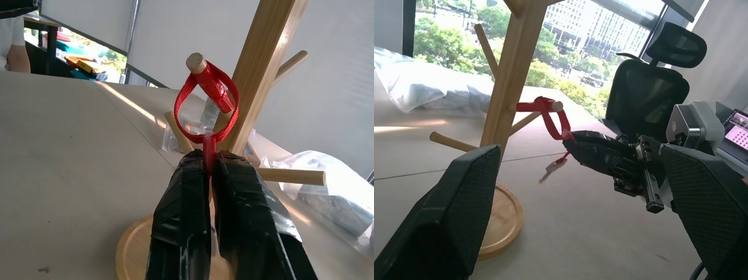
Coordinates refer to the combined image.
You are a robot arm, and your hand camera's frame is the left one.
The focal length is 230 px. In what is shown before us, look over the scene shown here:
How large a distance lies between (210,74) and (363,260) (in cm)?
42.4

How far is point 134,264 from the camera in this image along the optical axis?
0.208 m

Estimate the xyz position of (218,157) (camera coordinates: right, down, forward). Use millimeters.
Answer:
(13, 7, 87)

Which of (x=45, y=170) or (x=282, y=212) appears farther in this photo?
(x=45, y=170)

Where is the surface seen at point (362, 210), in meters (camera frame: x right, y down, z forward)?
(0.312, 0.125, 0.399)

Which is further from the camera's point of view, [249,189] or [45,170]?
[45,170]

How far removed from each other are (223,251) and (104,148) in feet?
1.109

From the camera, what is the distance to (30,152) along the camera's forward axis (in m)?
0.310

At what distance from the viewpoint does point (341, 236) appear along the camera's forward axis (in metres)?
0.391

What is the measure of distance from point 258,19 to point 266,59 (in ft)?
0.081

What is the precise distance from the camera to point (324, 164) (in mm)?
477

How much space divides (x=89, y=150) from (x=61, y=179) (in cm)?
7.9

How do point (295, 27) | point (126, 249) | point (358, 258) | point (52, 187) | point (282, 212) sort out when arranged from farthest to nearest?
point (358, 258) → point (52, 187) → point (126, 249) → point (295, 27) → point (282, 212)

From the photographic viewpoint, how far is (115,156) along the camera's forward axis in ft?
1.200

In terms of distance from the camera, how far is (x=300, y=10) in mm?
136

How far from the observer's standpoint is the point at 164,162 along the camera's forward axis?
0.394 m

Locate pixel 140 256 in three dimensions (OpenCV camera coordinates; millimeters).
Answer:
(-41, 111, 216)

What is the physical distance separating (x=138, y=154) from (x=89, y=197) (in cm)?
13.0

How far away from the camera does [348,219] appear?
0.407 metres

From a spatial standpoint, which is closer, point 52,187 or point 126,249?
point 126,249

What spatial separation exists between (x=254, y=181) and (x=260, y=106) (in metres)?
0.096

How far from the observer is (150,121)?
1.748 feet

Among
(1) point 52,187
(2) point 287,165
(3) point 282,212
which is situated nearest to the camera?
(3) point 282,212
